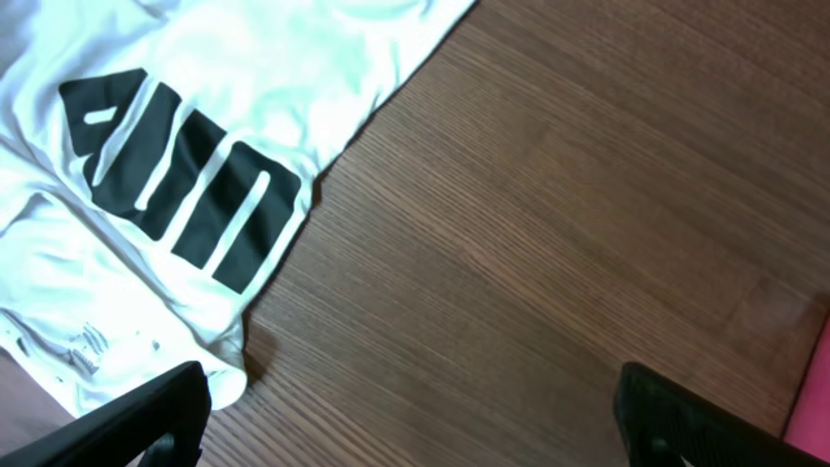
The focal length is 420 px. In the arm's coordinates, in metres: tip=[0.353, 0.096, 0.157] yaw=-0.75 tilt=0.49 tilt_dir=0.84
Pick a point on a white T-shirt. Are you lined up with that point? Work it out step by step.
White T-shirt: at (186, 104)
Where the gripper would land: (415, 298)
Gap right in the picture ≈ -0.135 m
Gap up in the picture ≈ 0.114 m
Picture right, in the arm's axes = (cos(yaw), sin(yaw)) = (cos(-0.75), sin(-0.75)) = (0.732, -0.682)
Picture up, in the arm's axes = (-sin(yaw), cos(yaw)) = (0.682, 0.732)
Move = gap right × picture right + gap up × picture up = -0.135 × (0.732, -0.682) + 0.114 × (0.682, 0.732) = (-0.021, 0.176) m
Target = tip + move = (0.353, 0.096) + (-0.021, 0.176) = (0.332, 0.272) m
Distance to move = √((-0.021)² + 0.176²) = 0.177 m
Lined up (within 0.02 m)? 0.177 ≥ 0.02, so no
